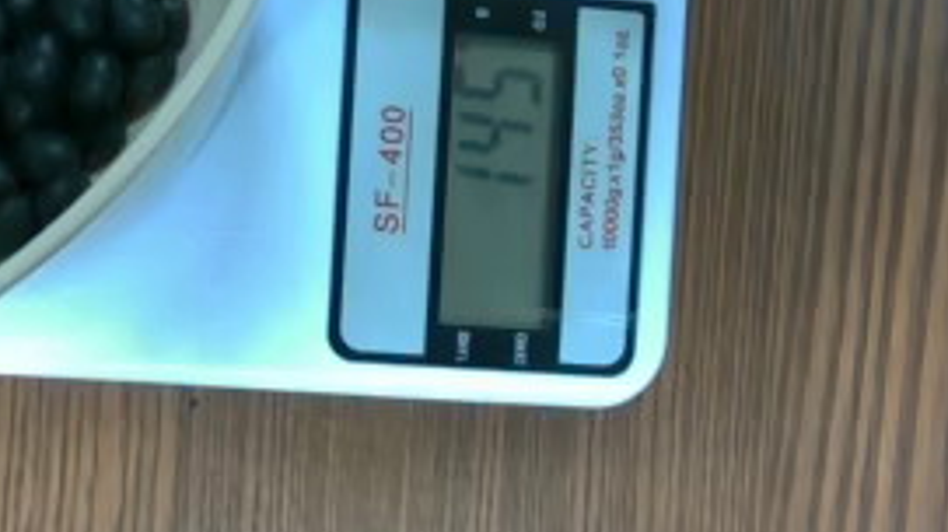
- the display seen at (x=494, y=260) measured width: 0.7 inches
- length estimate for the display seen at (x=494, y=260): 2.0 inches
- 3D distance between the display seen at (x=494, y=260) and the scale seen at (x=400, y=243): 0.7 inches
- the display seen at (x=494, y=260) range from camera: 7.9 inches
